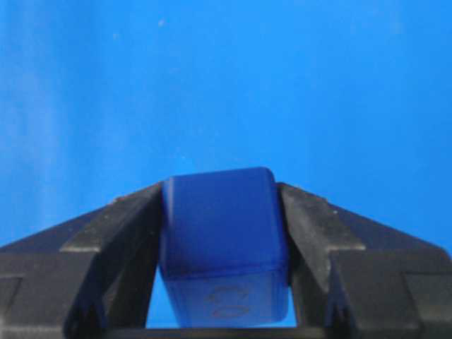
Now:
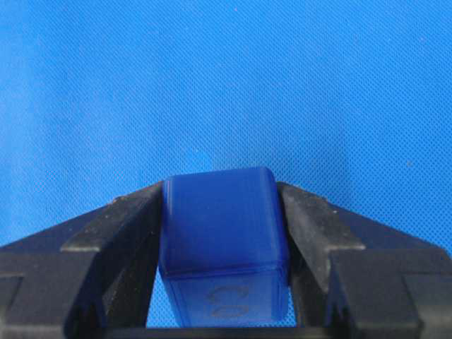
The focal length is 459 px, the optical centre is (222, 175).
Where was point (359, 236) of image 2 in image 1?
on the gripper
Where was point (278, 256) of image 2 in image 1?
moved
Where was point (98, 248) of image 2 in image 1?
on the gripper
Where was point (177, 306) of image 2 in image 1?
moved
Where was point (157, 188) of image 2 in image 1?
on the gripper
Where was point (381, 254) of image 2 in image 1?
on the gripper
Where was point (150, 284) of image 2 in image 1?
on the gripper
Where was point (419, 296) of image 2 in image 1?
on the gripper
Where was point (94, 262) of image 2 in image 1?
on the gripper
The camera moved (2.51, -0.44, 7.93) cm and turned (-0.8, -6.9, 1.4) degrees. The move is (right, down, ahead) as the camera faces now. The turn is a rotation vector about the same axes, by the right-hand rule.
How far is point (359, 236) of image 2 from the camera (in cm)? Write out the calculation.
Same point in image 1: it moves with the camera, so can't triangulate
Estimated depth ≈ 9.6 cm
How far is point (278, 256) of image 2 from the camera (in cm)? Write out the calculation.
Same point in image 1: it moved, so can't triangulate
Estimated depth ≈ 12.8 cm
